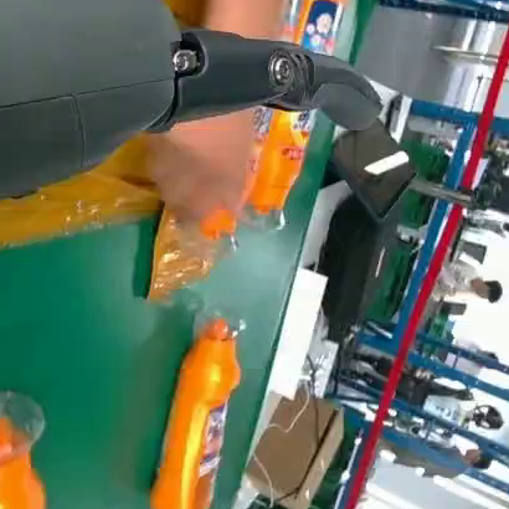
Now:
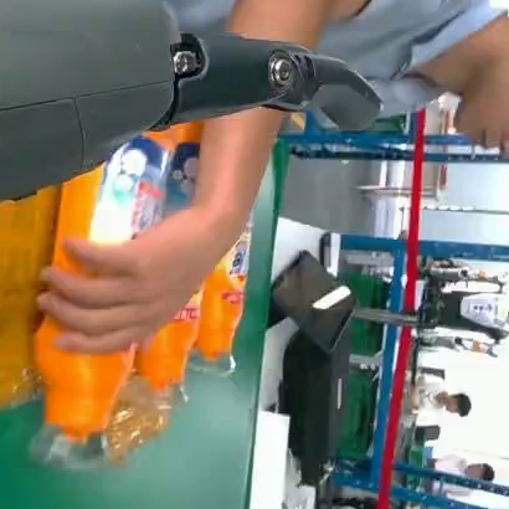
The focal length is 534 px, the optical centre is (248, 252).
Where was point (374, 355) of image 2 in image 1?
[418, 228]
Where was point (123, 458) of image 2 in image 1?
[165, 296]
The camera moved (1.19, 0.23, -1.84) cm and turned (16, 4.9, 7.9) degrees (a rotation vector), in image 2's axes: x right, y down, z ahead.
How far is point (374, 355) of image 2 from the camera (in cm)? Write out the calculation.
In image 1: (418, 228)
Lens distortion: small
With the camera's turn undone = (418, 228) rotated by (-16, -4.9, -7.9) degrees = (377, 358)
Shift in x = 377 - 374 = 3 px, too small to triangulate
Estimated depth ≈ 207.5 cm
